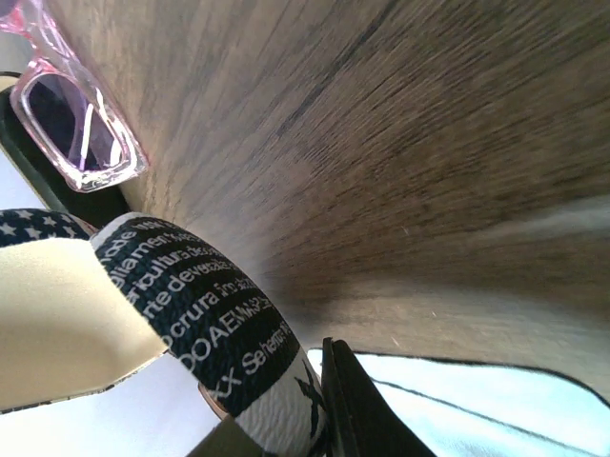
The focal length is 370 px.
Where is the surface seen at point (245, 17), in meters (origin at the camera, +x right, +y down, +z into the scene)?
(-0.013, -0.047, 0.082)

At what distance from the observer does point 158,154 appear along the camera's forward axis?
18.3 centimetres

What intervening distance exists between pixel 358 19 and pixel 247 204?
8.6 centimetres

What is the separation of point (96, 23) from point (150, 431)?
76.7 centimetres

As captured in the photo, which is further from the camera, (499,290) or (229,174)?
(229,174)

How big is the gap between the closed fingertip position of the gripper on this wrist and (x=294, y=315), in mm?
75

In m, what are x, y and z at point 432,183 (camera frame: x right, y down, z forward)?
(0.024, -0.009, 0.070)

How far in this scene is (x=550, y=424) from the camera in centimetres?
8.3

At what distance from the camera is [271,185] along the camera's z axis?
0.381ft

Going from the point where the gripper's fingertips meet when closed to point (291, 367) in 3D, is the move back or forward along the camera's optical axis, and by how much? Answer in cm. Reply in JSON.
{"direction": "back", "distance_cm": 2.6}

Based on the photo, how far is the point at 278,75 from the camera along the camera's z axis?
0.085m

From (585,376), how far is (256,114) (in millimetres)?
93

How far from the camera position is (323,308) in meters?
0.141

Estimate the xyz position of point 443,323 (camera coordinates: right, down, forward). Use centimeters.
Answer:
(3.5, 2.4, 9.2)

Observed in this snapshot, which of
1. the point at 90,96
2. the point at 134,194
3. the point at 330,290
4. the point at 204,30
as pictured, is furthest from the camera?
the point at 134,194

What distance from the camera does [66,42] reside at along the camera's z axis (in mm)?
182

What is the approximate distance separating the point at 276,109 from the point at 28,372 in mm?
117

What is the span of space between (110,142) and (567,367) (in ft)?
0.679

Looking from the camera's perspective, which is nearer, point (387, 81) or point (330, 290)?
point (387, 81)

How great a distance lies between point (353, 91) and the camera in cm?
7.2

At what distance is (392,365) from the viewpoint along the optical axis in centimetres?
12.5

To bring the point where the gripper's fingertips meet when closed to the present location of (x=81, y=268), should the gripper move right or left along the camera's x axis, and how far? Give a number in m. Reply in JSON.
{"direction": "left", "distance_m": 0.065}

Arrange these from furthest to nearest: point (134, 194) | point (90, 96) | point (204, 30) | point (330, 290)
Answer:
point (134, 194) → point (90, 96) → point (330, 290) → point (204, 30)

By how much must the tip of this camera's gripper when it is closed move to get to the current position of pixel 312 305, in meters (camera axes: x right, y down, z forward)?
(0.002, -0.004, 0.052)

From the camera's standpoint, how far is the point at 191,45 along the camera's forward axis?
104mm

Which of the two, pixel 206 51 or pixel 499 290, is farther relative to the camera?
pixel 206 51

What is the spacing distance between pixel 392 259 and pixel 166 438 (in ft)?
2.639
